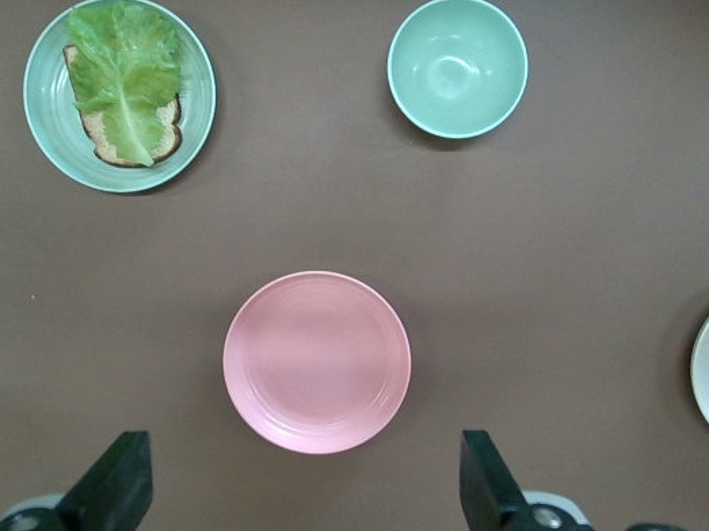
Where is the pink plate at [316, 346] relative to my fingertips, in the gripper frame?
0.6 inches left, 3.3 inches down, 15.7 inches forward
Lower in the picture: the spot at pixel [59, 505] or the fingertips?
the spot at pixel [59, 505]
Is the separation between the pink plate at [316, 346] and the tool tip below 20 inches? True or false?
true
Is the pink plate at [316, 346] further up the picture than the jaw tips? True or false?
true
